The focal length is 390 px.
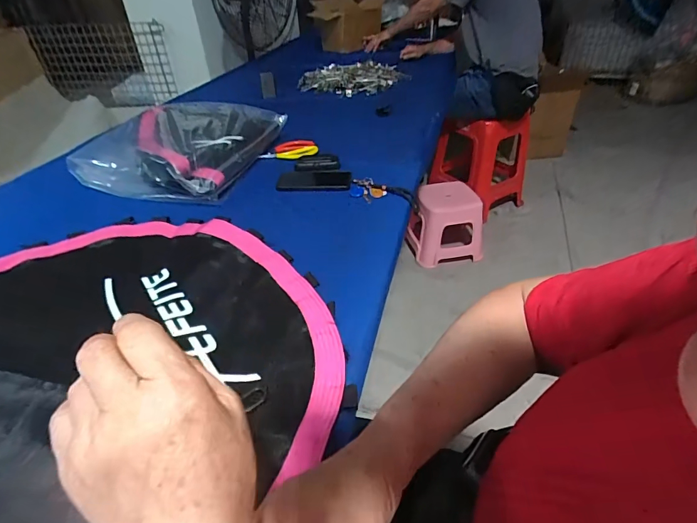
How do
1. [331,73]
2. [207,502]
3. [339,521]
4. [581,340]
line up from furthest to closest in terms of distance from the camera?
[331,73]
[581,340]
[339,521]
[207,502]

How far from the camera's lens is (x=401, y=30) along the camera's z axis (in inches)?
100.10

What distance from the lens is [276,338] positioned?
0.545 meters

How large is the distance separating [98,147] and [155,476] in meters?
0.955

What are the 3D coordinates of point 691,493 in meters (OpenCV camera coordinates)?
(0.152, 0.103, 0.182)

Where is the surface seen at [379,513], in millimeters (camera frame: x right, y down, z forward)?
(18, 153, 240)

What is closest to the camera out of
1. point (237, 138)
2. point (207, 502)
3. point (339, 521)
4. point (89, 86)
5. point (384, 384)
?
point (207, 502)

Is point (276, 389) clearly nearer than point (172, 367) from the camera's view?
No

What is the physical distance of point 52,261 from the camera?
2.239 ft

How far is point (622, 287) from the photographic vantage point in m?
0.301

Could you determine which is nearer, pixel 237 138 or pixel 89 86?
pixel 237 138

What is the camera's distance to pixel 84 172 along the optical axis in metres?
0.896

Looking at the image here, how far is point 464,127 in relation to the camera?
2.138 meters

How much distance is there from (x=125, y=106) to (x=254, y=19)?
1103 mm

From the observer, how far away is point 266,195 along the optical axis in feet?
2.909

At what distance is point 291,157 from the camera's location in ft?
3.394

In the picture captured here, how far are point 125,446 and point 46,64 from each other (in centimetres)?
274.3

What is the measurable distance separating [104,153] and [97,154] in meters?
0.017

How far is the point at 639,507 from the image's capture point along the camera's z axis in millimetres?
193

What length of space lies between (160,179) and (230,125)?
11.08 inches

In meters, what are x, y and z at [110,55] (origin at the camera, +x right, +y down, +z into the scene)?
(-1.286, -1.108, 2.077)

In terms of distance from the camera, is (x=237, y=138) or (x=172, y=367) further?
(x=237, y=138)

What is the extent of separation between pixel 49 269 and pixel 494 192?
214.9 cm
